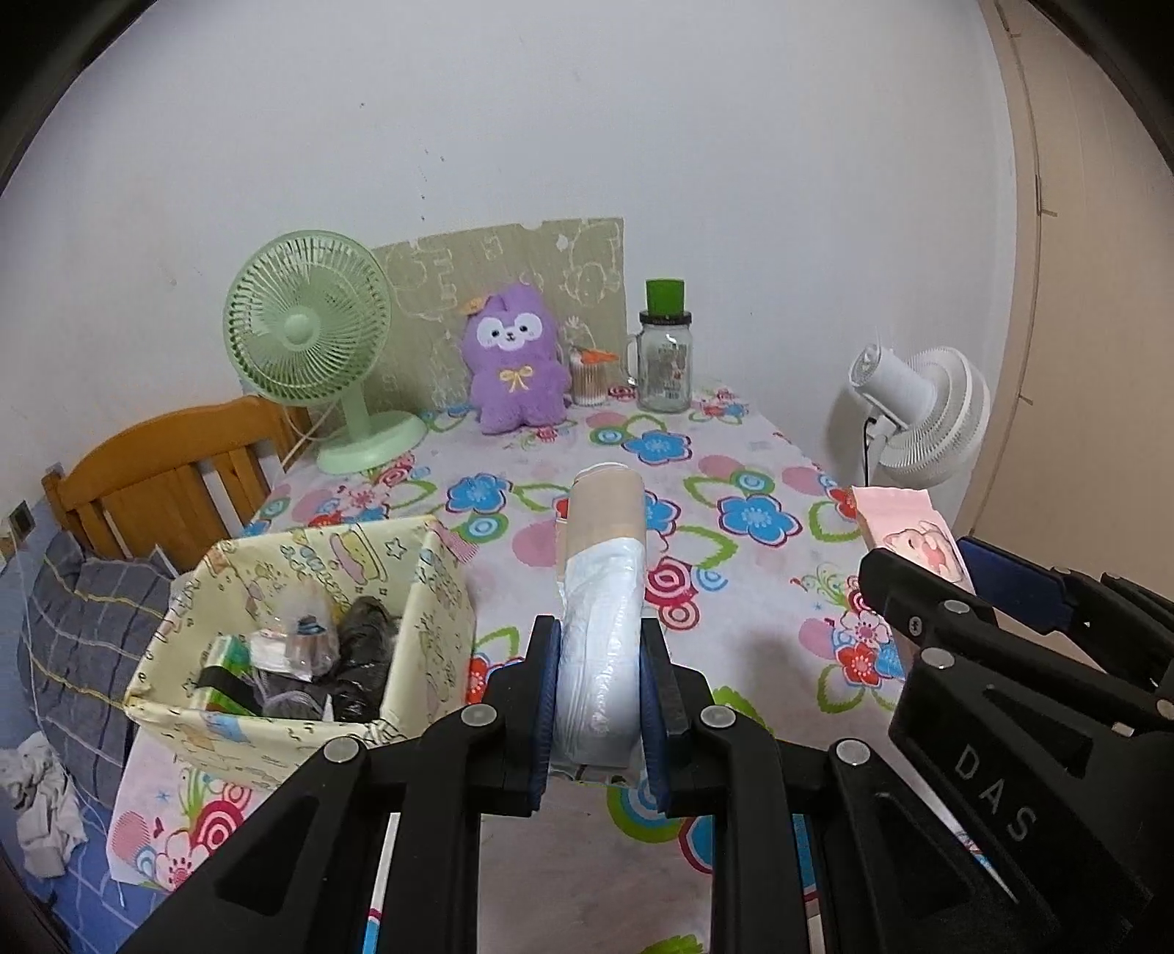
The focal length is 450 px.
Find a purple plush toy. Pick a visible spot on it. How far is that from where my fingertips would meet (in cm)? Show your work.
Where the fingertips would meet: at (590, 630), depth ≈ 13.1 cm
Purple plush toy: at (513, 360), depth ≈ 57.0 cm
Forward = object depth − fingertip depth = 57.0 − 13.1 = 43.9 cm
Right of the fingertips ≈ -10.2 cm
Down from the fingertips ≈ -23.7 cm
Straight-line distance = √(forward² + right² + down²) = √(43.9² + (-10.2)² + (-23.7)²) = 50.9 cm
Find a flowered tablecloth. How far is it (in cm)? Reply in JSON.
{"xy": [734, 573], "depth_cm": 35.0}
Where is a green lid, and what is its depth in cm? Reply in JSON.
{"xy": [665, 297], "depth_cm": 54.0}
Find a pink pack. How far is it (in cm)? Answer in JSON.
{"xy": [918, 535], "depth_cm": 12.7}
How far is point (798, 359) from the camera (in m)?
0.76
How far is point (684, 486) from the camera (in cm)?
46.2
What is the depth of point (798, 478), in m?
0.46
